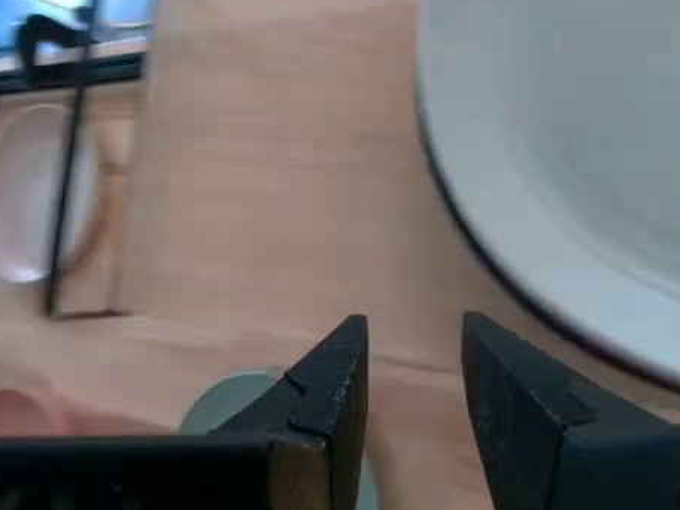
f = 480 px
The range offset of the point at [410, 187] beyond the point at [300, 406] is 13 cm.
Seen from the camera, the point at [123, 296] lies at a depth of 26 cm.
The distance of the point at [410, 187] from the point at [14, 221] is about 53 cm.
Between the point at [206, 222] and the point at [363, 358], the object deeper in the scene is the point at [206, 222].
